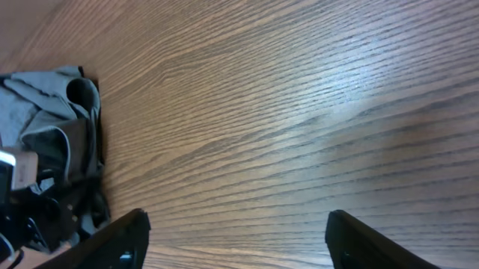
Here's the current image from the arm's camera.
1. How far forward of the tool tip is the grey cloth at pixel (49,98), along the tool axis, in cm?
27.7
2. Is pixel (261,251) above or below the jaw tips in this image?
below
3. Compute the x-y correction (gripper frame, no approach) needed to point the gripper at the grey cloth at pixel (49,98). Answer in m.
0.285 left; 0.031 down
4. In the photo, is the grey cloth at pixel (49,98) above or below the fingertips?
above
